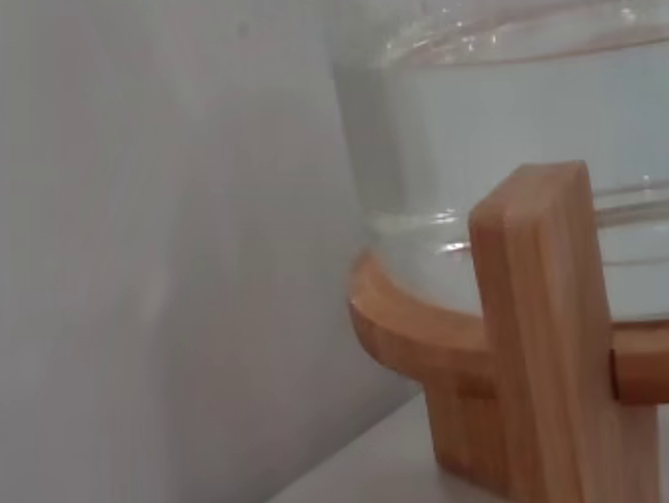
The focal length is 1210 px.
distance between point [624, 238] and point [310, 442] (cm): 23
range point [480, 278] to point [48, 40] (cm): 18
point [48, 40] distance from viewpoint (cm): 36
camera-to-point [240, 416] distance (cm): 43
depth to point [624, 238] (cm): 26
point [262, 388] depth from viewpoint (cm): 44
